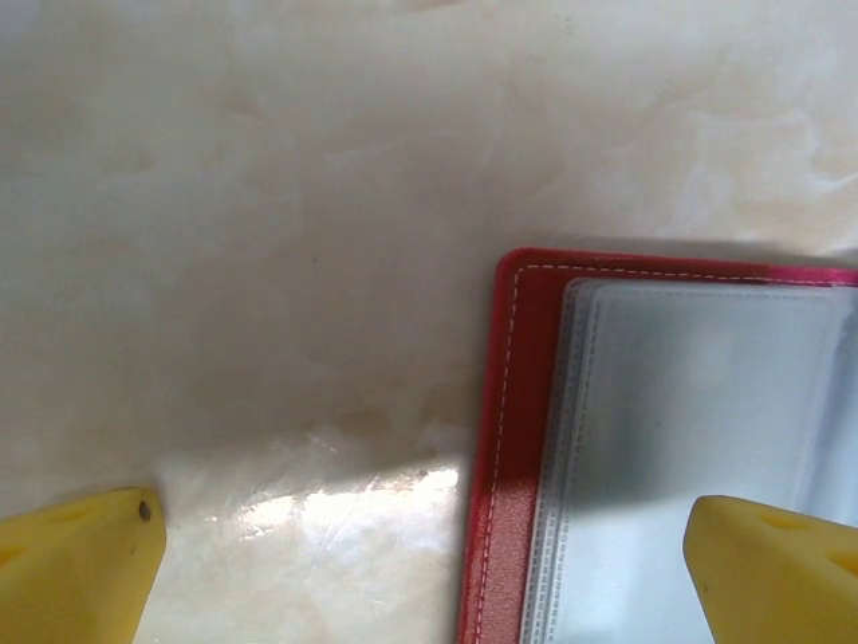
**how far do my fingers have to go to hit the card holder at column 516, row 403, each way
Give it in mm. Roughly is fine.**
Right 17 millimetres, up 15 millimetres, forward 15 millimetres

